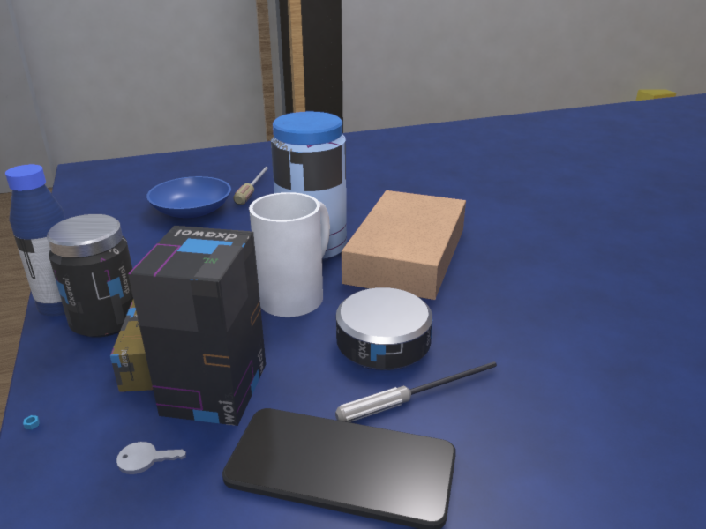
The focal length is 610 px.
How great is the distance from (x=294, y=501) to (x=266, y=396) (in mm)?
108

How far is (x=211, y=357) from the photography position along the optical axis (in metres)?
0.43

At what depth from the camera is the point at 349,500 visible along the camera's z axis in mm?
396

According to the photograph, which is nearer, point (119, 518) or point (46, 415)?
point (119, 518)

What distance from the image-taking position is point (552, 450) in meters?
0.44

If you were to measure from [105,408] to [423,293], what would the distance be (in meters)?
0.31

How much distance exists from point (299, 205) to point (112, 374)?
22.8cm

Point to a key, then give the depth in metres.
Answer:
[144, 457], 0.434 metres

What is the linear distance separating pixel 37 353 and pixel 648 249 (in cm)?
64.9

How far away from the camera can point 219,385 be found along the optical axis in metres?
0.45

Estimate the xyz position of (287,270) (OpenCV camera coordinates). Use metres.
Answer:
(-0.061, 0.005, 0.566)

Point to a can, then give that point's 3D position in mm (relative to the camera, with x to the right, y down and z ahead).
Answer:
[384,328], at (26, 54, 515)

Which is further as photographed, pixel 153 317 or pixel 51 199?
pixel 51 199

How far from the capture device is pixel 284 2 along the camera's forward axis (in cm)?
211.5

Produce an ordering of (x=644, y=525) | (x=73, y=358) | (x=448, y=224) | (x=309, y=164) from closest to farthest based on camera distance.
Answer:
(x=644, y=525) → (x=73, y=358) → (x=309, y=164) → (x=448, y=224)

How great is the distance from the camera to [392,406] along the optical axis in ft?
1.57

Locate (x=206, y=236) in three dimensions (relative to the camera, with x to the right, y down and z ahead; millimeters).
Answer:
(-109, -21, 456)

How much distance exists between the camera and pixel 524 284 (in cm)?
64.2

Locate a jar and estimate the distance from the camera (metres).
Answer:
(92, 272), 0.526 metres

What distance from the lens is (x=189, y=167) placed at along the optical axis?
3.096ft
